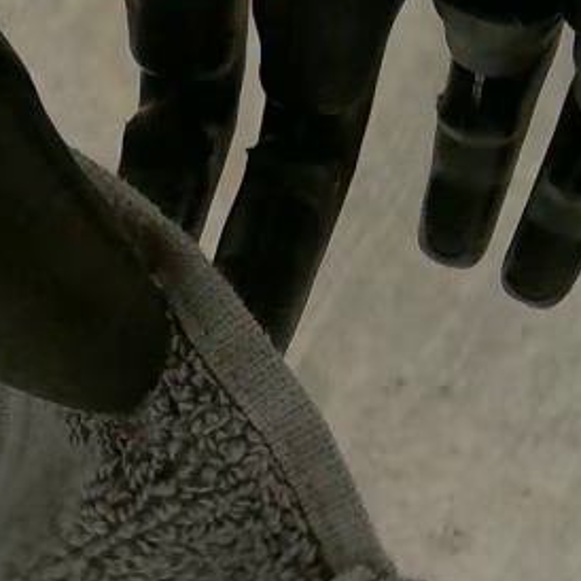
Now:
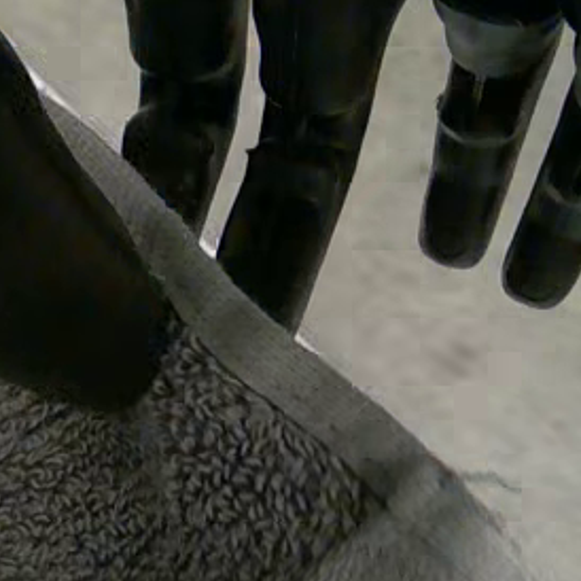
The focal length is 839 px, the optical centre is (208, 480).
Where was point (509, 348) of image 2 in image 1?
[494, 525]
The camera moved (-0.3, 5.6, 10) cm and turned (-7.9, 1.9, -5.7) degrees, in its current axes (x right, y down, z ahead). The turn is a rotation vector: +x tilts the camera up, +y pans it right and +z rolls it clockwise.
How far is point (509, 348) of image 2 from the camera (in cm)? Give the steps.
Match in image 1: (494, 525)
Lens distortion: small
With the camera's turn undone = (494, 525) rotated by (7.9, -1.9, 5.7) degrees = (463, 436)
Parallax in y = 436 - 348 = 88 px
Pixels from centre = 436 - 480 = -44 px
Depth = (focal length * move down - pixels from centre * move ahead) / parallax = (839 * 5.6 - (-44) * 10) / 88 = (4698.4 - (-440)) / 88 = 5138.4 / 88 = 58.4 cm
